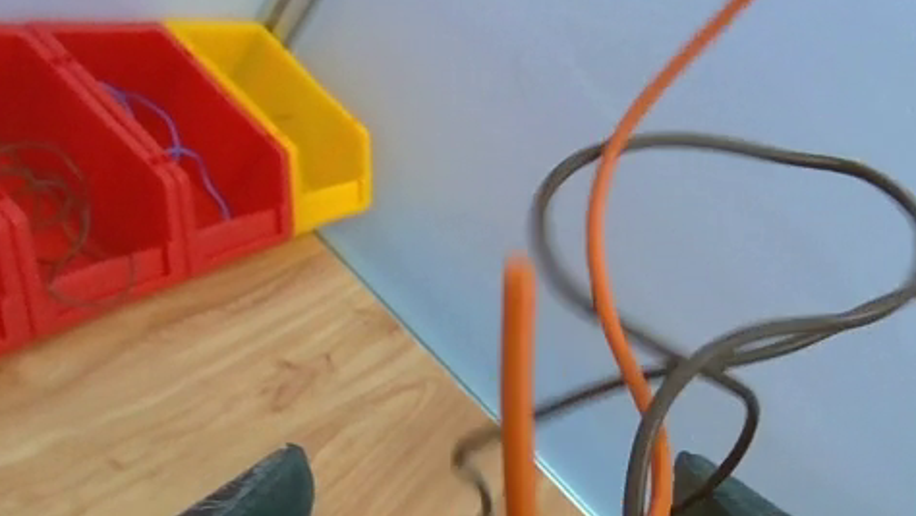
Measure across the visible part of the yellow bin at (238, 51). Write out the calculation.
Actual span: about 18.5 cm
Edges: (232, 23), (350, 214)
Span in pixels = sqrt((350 - 232)^2 + (214 - 23)^2) = 225 px
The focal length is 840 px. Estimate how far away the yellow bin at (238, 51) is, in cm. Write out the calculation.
Distance = focal length * actual span / span in pixels = 840 * 18.5 / 225 = 69.1 cm
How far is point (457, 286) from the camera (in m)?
0.777
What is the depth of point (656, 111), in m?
0.659
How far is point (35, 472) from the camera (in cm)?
43.0
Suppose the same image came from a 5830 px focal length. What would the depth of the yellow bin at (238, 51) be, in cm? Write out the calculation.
Distance = focal length * actual span / span in pixels = 5830 * 18.5 / 225 = 479.4 cm
